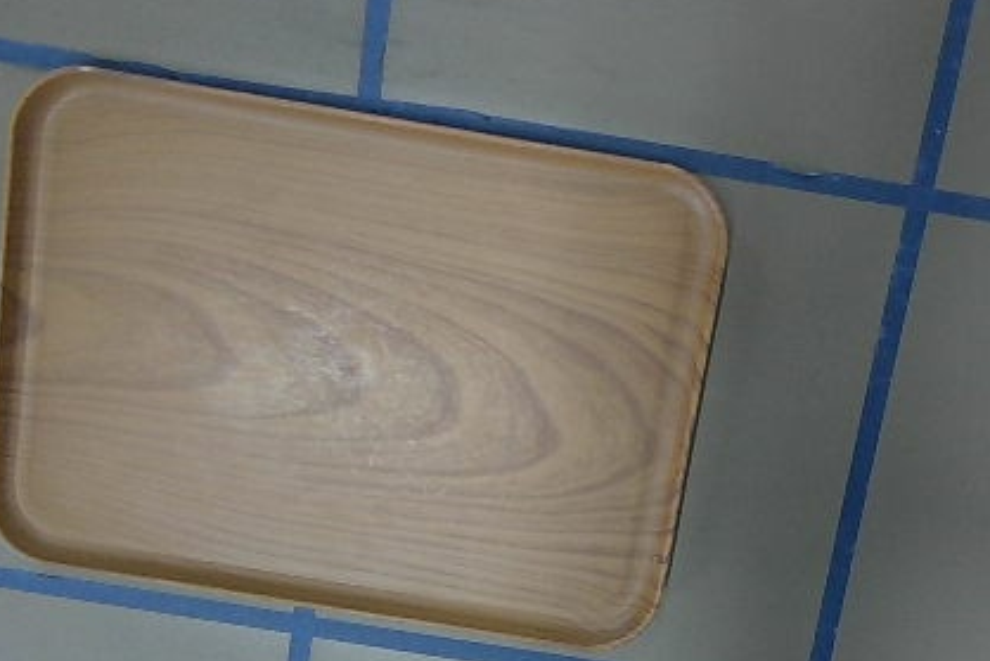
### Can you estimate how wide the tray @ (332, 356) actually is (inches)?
8.8 inches

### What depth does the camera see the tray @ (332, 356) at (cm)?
49.1 centimetres

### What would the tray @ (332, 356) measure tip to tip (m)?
0.313 metres

